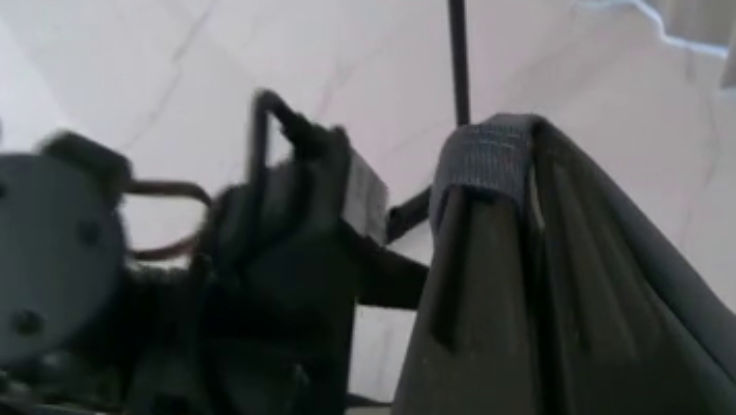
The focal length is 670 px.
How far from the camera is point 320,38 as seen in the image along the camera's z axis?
1523mm

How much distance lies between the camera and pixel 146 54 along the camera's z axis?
61.03 inches

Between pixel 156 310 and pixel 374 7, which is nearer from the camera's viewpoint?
pixel 156 310

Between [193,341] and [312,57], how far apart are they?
130.2 cm

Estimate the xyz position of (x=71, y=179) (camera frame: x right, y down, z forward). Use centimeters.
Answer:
(-9.1, -0.9, 22.2)

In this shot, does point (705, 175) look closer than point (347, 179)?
No

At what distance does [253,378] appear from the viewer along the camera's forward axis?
25.7 centimetres

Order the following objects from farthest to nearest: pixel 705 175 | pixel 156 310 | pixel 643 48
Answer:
pixel 643 48 > pixel 705 175 > pixel 156 310

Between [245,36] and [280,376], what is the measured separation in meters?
1.399

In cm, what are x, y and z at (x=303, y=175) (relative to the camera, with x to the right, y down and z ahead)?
(-2.3, -1.2, 25.0)

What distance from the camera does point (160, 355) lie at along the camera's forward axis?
24.4cm

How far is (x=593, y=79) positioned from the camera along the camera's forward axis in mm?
1331

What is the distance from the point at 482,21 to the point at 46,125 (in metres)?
0.946

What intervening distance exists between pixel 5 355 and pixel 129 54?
146.9 cm

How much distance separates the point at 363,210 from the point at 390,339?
803 millimetres

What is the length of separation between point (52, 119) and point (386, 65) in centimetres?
69.5

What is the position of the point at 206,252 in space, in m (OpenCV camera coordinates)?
(-0.056, 0.015, 0.245)

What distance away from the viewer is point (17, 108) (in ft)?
4.916

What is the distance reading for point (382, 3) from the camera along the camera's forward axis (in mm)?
1570

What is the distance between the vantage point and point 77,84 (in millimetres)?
1519

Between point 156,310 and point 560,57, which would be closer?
point 156,310

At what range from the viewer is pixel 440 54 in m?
1.439

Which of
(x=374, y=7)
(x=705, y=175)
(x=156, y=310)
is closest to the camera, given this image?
(x=156, y=310)
